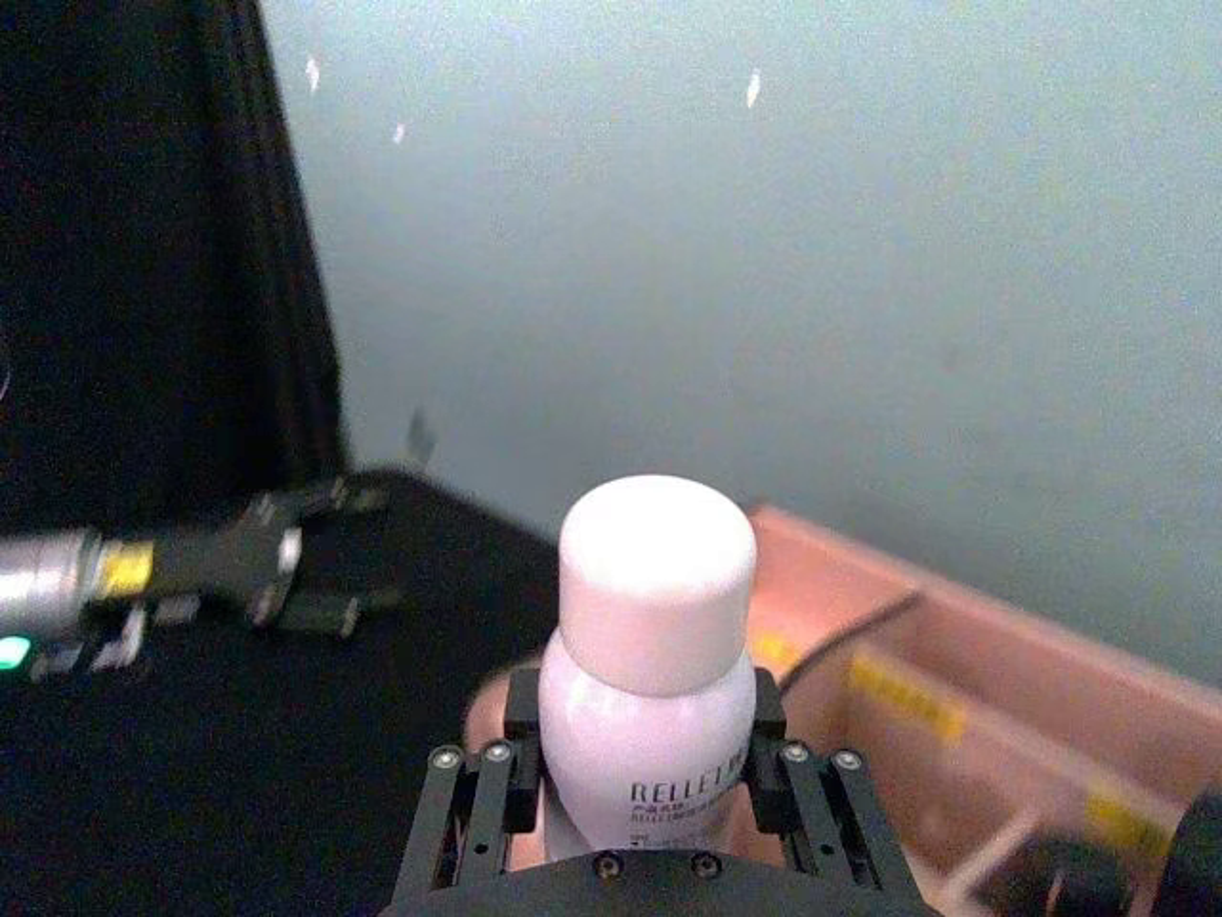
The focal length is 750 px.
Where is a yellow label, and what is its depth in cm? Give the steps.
Location: (944, 717)
Opposite edges: (852, 665), (962, 730)
Apparent size = sqrt((962 - 852)^2 + (730 - 665)^2) = 128 px
Physical size: about 4.7 cm
Depth = focal length * physical size / apparent size = 750 * 4.7 / 128 = 27.5 cm
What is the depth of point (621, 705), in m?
0.123
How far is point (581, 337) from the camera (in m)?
0.613
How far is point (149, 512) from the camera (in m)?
0.911
